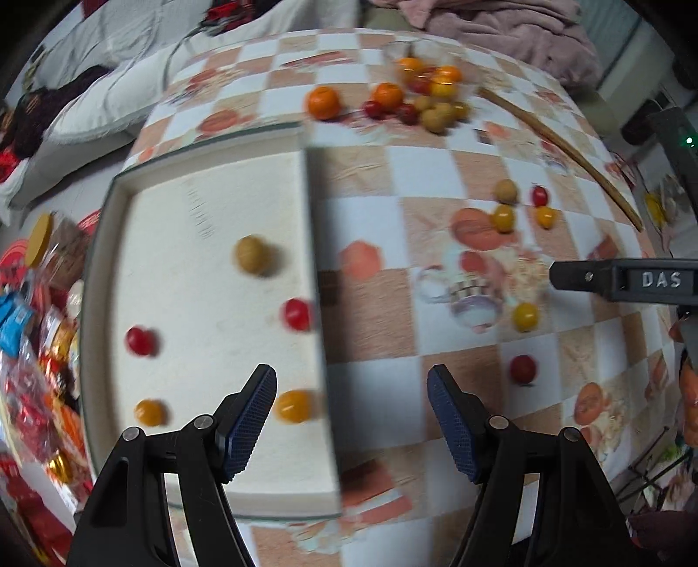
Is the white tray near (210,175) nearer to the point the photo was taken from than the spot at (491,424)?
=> nope
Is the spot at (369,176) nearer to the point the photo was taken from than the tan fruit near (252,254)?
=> nope
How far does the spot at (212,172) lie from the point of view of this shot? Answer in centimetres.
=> about 21.1 centimetres
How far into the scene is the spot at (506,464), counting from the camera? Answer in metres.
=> about 0.054 metres
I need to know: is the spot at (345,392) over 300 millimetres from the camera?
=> nope
